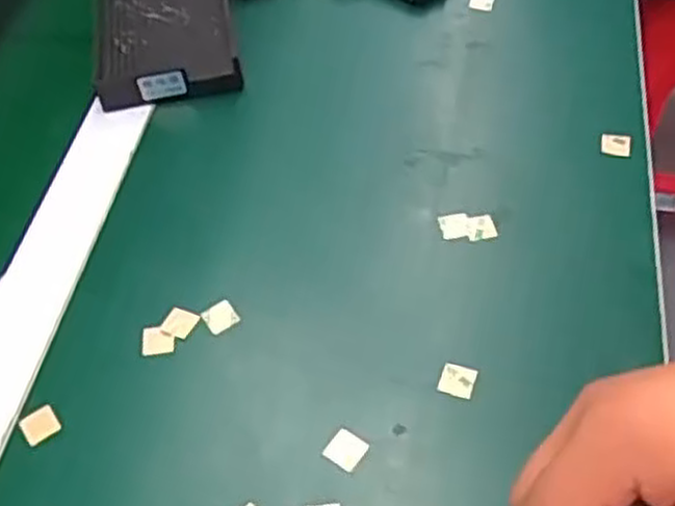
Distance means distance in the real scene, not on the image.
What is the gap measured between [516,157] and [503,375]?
141mm

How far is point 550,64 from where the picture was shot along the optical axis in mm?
506

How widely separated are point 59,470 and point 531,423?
214mm

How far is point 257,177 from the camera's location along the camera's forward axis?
47.2 cm

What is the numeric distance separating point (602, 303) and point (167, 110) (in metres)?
0.286

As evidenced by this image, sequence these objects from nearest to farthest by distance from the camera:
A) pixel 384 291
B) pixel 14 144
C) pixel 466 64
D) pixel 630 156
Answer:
1. pixel 384 291
2. pixel 630 156
3. pixel 466 64
4. pixel 14 144

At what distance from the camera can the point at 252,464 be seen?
1.183 ft

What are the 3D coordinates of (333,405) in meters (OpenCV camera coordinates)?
(-0.002, 0.071, 0.377)

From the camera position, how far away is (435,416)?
0.372 metres

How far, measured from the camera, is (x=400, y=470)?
35.7cm

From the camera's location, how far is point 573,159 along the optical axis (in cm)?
46.2

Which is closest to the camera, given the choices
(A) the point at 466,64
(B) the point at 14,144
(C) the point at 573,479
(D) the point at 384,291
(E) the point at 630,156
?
(C) the point at 573,479

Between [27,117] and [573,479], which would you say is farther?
[27,117]

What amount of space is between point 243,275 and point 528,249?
15.0 centimetres

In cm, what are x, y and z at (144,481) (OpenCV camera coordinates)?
(-8.6, 10.1, 36.1)

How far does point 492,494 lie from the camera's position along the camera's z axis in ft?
1.138

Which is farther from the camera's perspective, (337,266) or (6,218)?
(6,218)

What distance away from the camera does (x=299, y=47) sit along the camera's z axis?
0.530m

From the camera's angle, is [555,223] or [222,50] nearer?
[555,223]

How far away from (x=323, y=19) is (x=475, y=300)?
0.247 metres

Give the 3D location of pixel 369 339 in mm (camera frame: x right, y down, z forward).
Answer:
(16, 42, 399)

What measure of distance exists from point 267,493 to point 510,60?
310 millimetres

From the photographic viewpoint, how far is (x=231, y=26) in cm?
52.8
